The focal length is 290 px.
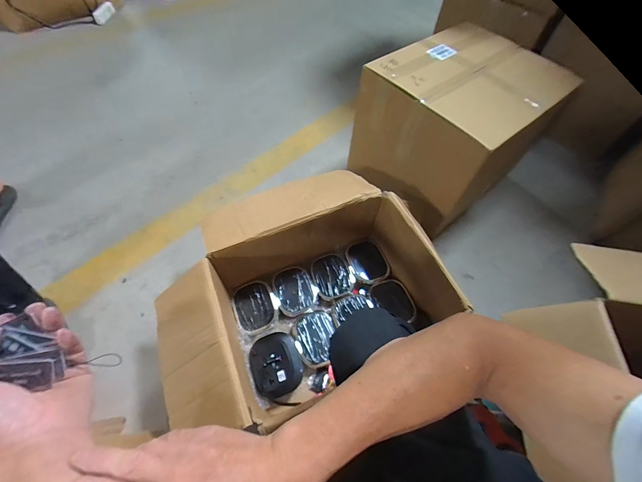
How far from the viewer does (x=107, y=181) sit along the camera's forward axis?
41.83 inches

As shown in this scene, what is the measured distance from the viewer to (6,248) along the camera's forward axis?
85.7 centimetres

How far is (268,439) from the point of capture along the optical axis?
0.276 m

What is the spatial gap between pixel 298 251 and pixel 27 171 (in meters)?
1.010

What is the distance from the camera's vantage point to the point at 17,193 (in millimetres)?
949

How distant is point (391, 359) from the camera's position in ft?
1.015

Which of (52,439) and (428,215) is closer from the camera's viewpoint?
(52,439)

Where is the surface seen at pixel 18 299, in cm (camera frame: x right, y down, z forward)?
(-68.4, 13.1, 65.5)

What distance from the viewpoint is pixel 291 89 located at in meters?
1.431

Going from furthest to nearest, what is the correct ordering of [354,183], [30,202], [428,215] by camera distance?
[30,202], [428,215], [354,183]

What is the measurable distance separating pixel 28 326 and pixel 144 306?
552 millimetres

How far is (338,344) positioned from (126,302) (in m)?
0.702

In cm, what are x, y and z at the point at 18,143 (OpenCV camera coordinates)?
(-106.6, -34.3, 101.9)

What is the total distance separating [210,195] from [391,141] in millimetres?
611

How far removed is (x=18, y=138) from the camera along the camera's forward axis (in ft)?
3.358

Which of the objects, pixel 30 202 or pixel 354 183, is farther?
pixel 30 202

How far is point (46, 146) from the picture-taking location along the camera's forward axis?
3.483ft

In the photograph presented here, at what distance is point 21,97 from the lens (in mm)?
1066

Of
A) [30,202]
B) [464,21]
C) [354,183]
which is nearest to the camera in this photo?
[354,183]

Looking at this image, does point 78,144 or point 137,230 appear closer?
point 137,230

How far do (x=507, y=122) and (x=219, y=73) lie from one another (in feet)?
4.198

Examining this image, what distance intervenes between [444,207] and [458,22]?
0.806 m

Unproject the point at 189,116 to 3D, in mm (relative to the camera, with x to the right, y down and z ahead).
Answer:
(-604, -571, 1327)
